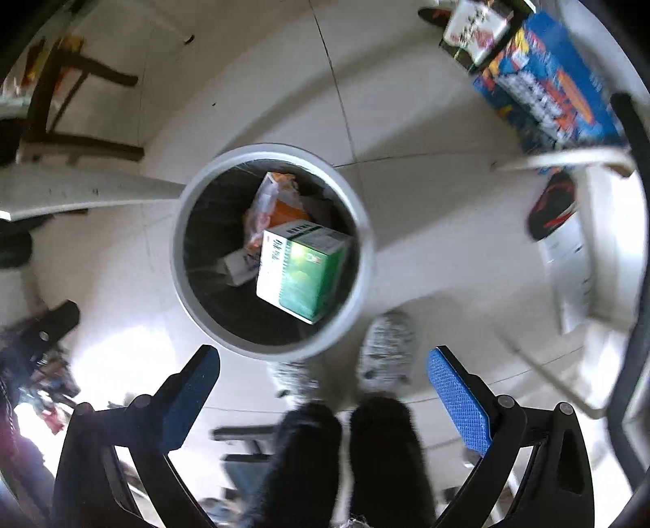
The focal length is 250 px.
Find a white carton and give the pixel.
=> 240,264
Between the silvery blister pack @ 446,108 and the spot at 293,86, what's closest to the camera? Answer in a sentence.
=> This photo doesn't show any silvery blister pack.
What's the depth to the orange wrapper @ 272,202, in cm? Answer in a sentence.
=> The camera is 26.4 centimeters from the orange wrapper @ 272,202.
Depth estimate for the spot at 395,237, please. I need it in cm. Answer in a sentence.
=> That's 48.8 centimeters.
